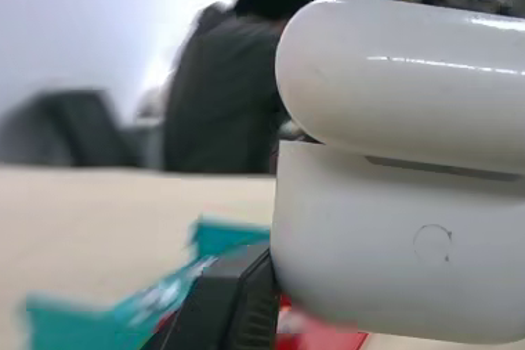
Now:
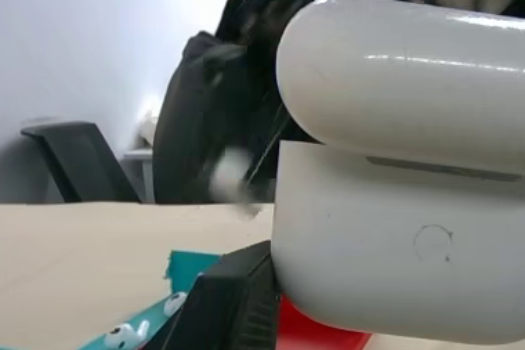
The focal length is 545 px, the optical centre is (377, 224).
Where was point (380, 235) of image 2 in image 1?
moved
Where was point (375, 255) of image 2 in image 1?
moved
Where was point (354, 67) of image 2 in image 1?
moved
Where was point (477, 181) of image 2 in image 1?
moved
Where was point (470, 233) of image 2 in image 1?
moved
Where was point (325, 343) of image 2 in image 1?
hidden
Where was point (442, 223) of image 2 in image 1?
moved
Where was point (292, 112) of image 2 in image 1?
on the gripper
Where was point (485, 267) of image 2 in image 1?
moved
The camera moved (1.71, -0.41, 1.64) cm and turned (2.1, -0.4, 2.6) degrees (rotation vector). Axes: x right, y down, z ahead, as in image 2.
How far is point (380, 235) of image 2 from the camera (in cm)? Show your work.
Match in image 1: it moved, so can't triangulate
Depth by eye ~ 8.4 cm
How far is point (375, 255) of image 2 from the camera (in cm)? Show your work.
Match in image 1: it moved, so can't triangulate
Depth by eye ~ 8.5 cm
